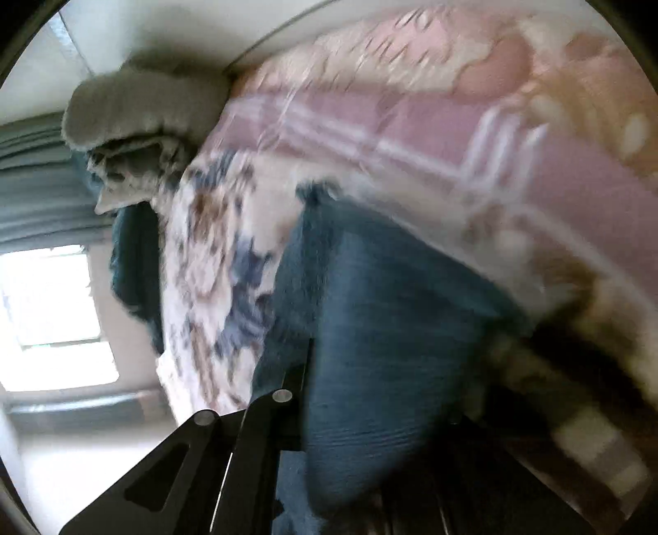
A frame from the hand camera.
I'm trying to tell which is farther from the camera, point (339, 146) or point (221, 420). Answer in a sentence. Measured from the camera, the farther of point (339, 146) and point (221, 420) is point (339, 146).
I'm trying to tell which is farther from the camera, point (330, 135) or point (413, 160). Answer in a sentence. Comparing point (330, 135) with point (413, 160), the object at greater depth is point (330, 135).
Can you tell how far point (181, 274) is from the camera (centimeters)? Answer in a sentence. The z-distance from the camera to point (181, 274) is 41 cm.
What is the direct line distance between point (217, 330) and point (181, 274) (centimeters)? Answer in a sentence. Measured in 3D, the distance from point (217, 330) to point (181, 274) is 24 cm.
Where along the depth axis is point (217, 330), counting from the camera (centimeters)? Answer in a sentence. From the lens, point (217, 330) is about 24 cm away.
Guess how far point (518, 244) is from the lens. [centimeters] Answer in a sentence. Looking through the camera, point (518, 244) is about 6 cm away.
